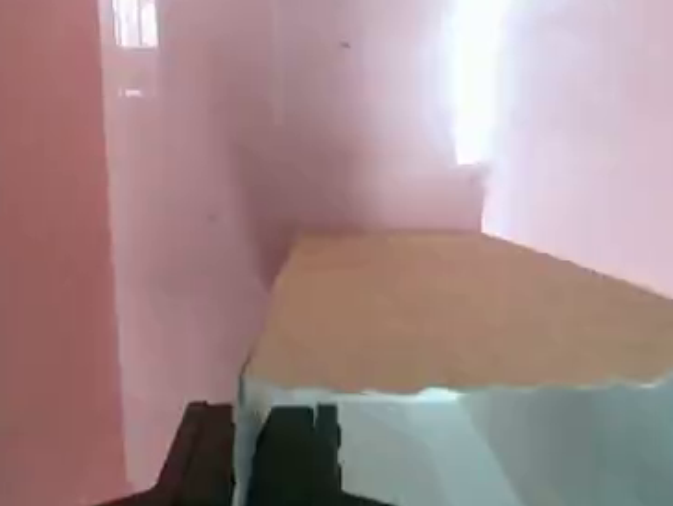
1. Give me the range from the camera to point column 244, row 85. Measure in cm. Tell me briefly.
Depth: 24.2 centimeters.
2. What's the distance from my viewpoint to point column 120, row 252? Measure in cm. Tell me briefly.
The camera is 25.7 centimeters from point column 120, row 252.
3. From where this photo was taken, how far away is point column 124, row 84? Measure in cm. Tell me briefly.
Close to 24.2 centimeters.
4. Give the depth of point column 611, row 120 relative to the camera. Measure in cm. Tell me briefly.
24.2 centimeters, roughly.
